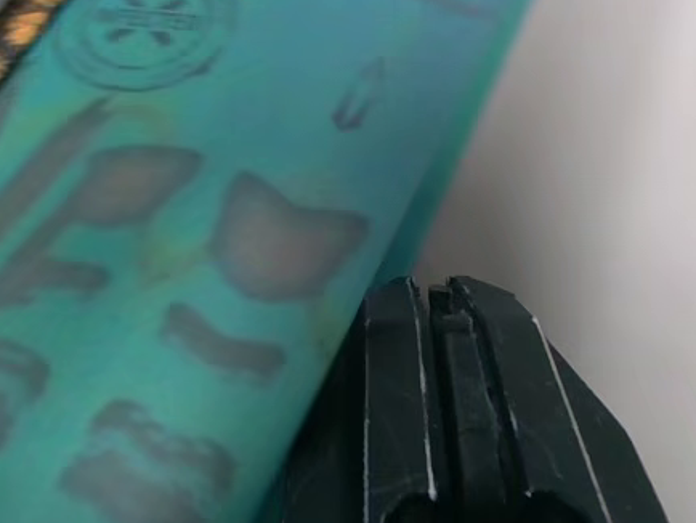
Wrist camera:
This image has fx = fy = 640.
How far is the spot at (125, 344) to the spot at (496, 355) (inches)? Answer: ~1.7in
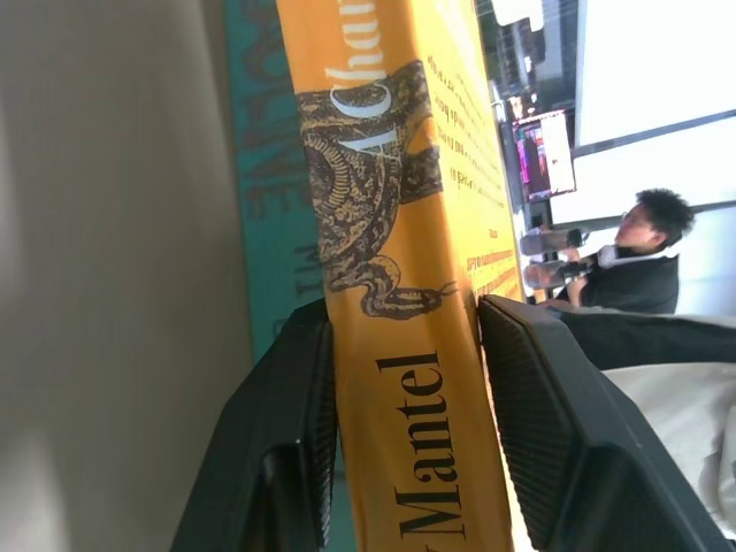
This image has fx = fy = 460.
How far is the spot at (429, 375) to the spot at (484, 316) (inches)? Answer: ~0.6in
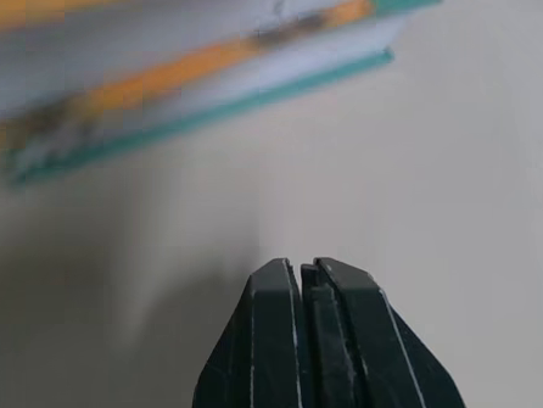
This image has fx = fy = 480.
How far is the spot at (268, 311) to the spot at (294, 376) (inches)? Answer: ~0.5in
